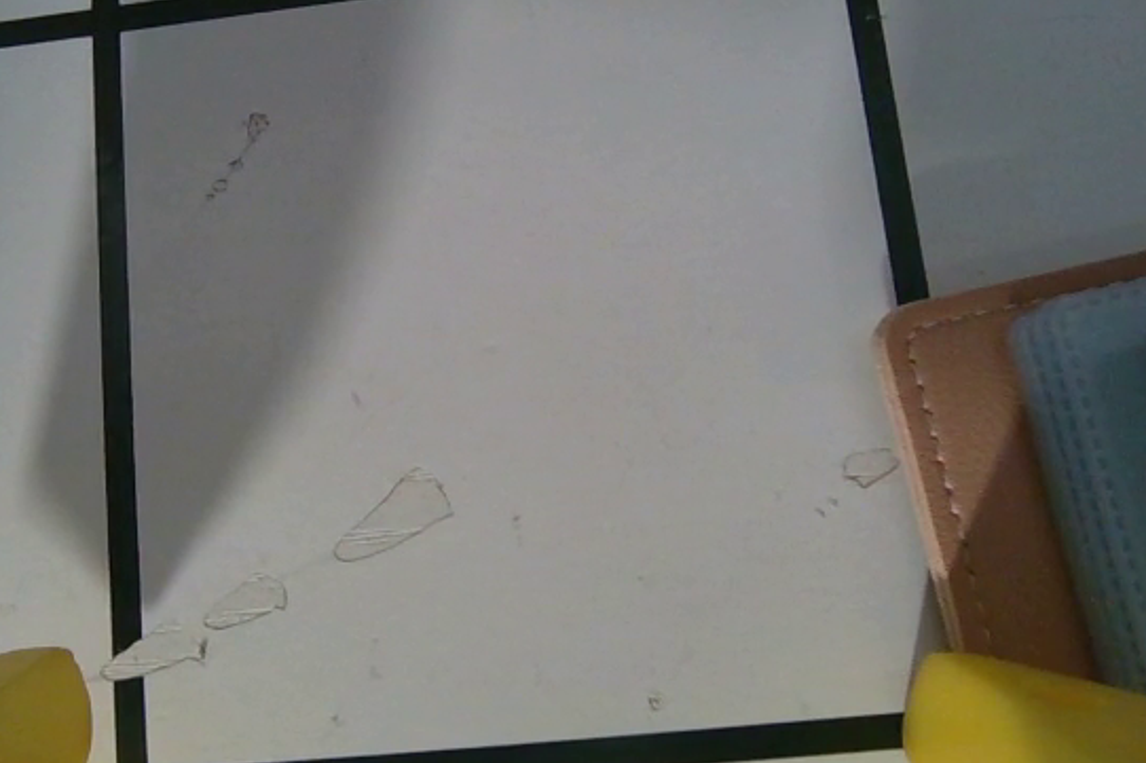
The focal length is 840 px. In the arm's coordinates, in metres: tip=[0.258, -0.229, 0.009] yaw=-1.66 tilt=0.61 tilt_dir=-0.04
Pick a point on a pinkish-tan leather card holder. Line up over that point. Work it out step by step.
Pinkish-tan leather card holder: at (965, 491)
Spot straight below the gripper: (498, 684)
Offset right in the picture ≈ 0.053 m
Offset up in the picture ≈ 0.022 m
Picture right, in the arm's axes = (cos(yaw), sin(yaw)) = (cos(-1.66), sin(-1.66)) = (-0.089, -0.996)
Picture up, in the arm's axes = (-sin(yaw), cos(yaw)) = (0.996, -0.089)
Move = offset right · picture right + offset up · picture up = 0.053 · (-0.089, -0.996) + 0.022 · (0.996, -0.089) = (0.017, -0.055) m
Goal = tip + move = (0.258, -0.229) + (0.017, -0.055) = (0.275, -0.284) m
Distance to move = √(0.017² + (-0.055)²) = 0.058 m
Lined up before moving (within 0.02 m)? 0.058 ≥ 0.02, so no
